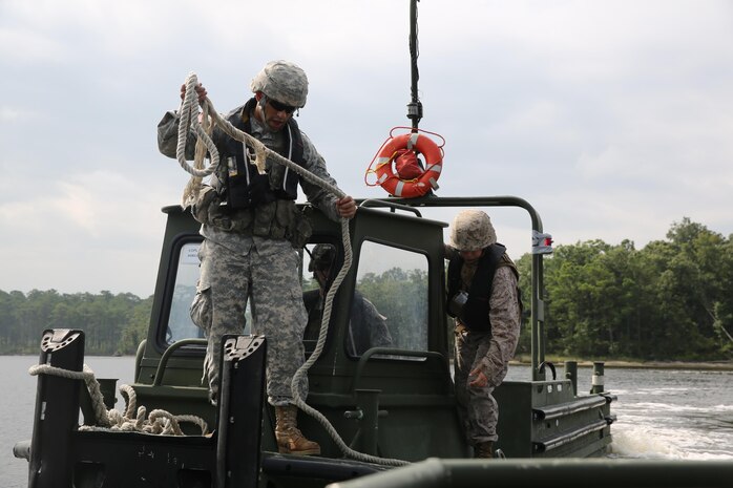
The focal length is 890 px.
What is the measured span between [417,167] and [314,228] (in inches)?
81.0

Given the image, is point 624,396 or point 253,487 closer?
point 253,487

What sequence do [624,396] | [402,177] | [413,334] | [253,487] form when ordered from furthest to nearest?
[624,396] → [402,177] → [413,334] → [253,487]

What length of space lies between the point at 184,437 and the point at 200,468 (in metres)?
0.16

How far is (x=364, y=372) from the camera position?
206 inches

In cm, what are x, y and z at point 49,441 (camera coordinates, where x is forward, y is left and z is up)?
(411, 146, -91)

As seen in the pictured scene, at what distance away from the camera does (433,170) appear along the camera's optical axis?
726cm

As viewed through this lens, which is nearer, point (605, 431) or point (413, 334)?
point (413, 334)

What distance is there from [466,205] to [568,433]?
2077 millimetres

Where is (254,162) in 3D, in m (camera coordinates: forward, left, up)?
(4.46, 0.56, 0.41)

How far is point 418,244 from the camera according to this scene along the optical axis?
5.79m

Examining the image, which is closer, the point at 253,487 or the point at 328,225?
the point at 253,487

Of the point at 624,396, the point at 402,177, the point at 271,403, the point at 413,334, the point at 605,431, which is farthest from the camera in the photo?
the point at 624,396

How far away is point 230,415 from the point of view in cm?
386

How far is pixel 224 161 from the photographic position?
4824 mm

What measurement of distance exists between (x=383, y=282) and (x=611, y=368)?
68390mm

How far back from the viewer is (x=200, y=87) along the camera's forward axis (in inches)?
171

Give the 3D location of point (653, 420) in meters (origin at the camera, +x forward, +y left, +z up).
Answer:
(18.95, -6.10, -3.75)

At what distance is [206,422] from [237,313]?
86cm

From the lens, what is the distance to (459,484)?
143 cm

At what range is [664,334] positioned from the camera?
79062mm

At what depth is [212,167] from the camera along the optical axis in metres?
3.98

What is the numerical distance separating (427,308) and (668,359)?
2962 inches
